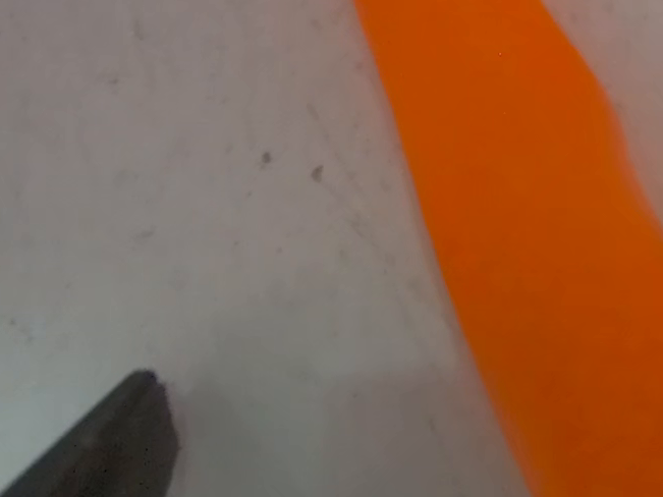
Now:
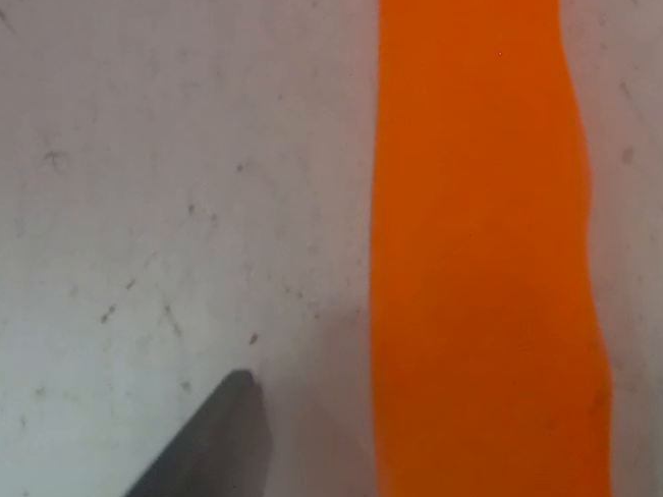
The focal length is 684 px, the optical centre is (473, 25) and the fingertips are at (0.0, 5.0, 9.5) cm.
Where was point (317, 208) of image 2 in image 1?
[30, 233]
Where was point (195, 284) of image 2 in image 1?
out of view
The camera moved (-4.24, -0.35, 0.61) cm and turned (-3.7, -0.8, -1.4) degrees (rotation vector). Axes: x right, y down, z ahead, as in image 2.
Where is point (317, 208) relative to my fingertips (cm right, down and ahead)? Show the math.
Same point in image 1: (30, 233)
Lens distortion: small
With the camera's turn undone = (30, 233) rotated by (3.7, 0.8, 1.4) degrees = (46, 174)
Shift in x = 46 − 317 = -271 px
Pixels from centre = 46 − 473 = -427 px
Depth = (focal length × move right − pixels from centre × move ahead) ÷ shift = (684 × (-4.24) − (-427) × 0.61) ÷ (-271) = (-2900.16 − (-260.47)) ÷ (-271) = -2639.69 ÷ (-271) = 9.7 cm
Right of the camera ≈ -2.2 cm
Down from the camera ≈ 2.4 cm
From the fingertips = (right, down, depth) − fingertips = (-2.2, 2.4, 9.7) − (0.0, 5.0, 9.5) = (-2.2, -2.6, 0.2) cm
Between the fingers? no
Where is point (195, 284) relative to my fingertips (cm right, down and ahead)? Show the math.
Same point in image 1: out of view, so can't triangulate
Estimated depth ≈ 9.9 cm
Right of the camera ≈ -4.1 cm
Down from the camera ≈ 3.5 cm
From the fingertips = (right, down, depth) − fingertips = (-4.1, 3.5, 9.9) − (0.0, 5.0, 9.5) = (-4.1, -1.5, 0.4) cm
Between the fingers? maybe
